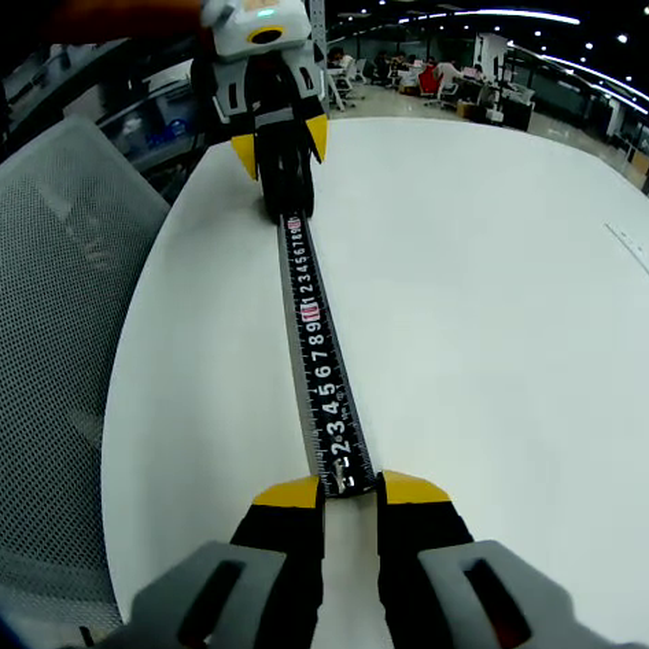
In camera coordinates, the tape measure has a depth of 13 centimeters.
